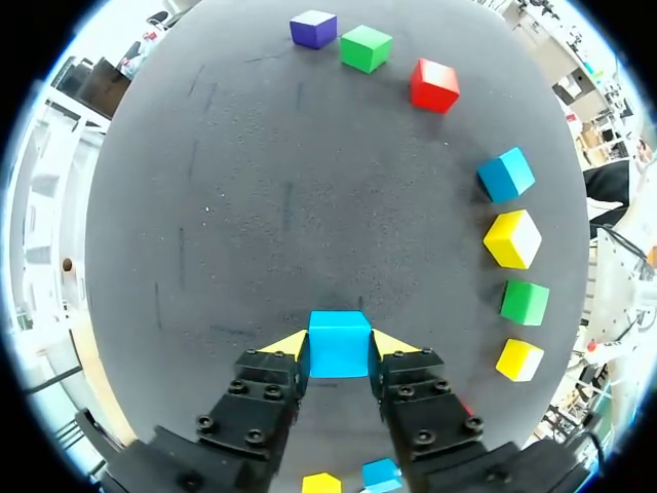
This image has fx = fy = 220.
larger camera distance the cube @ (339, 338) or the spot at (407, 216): The spot at (407, 216)
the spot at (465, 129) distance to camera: 13.4 centimetres
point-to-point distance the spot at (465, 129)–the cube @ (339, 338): 17.9 centimetres
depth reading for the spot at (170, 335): 13.1 centimetres
